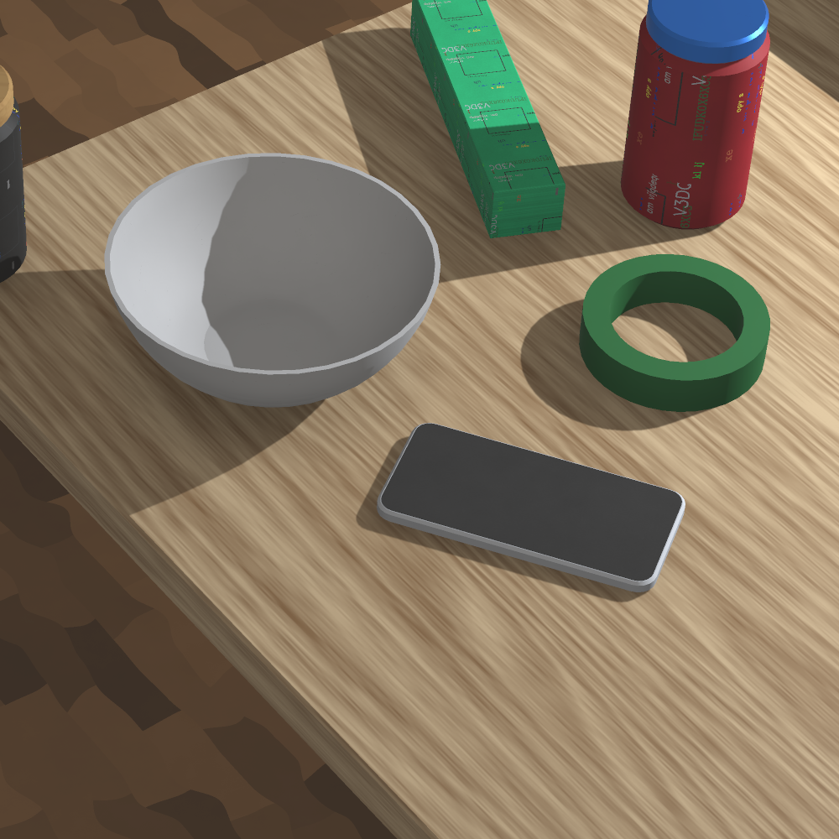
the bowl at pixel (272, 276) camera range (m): 1.73
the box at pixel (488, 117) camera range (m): 1.80
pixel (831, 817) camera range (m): 1.48
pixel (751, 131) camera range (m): 1.76
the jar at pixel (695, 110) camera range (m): 1.72
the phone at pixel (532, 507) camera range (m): 1.61
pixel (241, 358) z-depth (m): 1.69
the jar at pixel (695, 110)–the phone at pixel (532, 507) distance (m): 0.27
